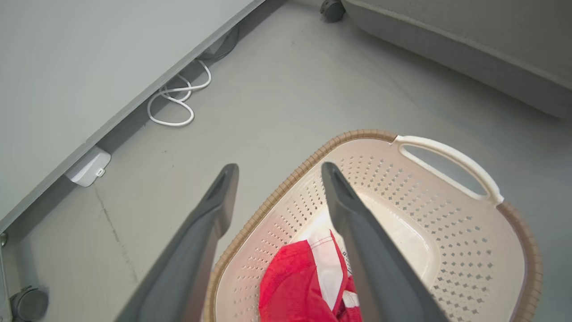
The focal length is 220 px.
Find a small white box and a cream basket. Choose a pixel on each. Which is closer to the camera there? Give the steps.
Small white box: at (88, 167), depth ~ 48.5 cm
Cream basket: at (447, 232), depth ~ 28.0 cm
Compare the depths: 28.0 < 48.5
Closer: cream basket
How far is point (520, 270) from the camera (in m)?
0.181
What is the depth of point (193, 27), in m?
0.486
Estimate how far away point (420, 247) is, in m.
0.318
